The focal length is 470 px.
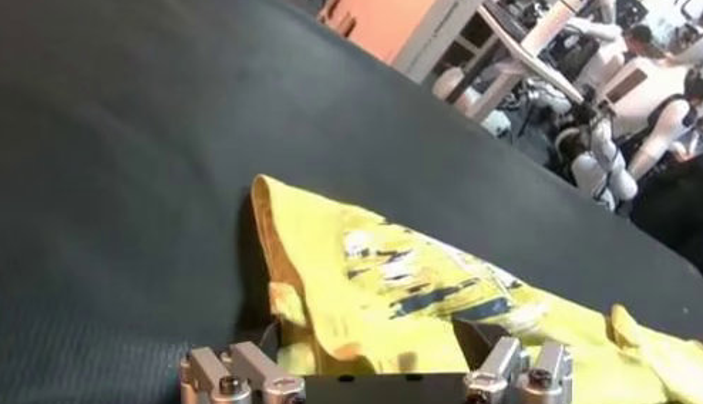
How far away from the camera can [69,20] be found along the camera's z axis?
11.21 inches

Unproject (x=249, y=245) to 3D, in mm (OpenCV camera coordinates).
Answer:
(-55, 24, 252)

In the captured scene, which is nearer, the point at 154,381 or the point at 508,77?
the point at 154,381

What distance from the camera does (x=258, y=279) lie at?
240 millimetres

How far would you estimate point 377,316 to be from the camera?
0.840ft

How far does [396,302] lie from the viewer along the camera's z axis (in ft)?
0.855

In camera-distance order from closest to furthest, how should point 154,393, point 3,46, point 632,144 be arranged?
point 154,393, point 3,46, point 632,144

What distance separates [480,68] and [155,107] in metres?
2.408

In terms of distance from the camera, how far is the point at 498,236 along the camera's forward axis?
1.478 ft

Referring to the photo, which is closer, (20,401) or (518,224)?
(20,401)

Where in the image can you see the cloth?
(325,330)

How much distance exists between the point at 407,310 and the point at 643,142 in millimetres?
2084

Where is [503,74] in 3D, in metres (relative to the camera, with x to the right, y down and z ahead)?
(0.504, -0.422, 1.570)

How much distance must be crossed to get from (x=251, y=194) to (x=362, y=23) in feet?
4.247

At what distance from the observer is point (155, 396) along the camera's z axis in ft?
0.563

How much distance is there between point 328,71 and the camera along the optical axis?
0.461m

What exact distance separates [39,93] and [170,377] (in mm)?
160

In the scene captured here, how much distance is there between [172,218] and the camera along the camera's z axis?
0.232 metres
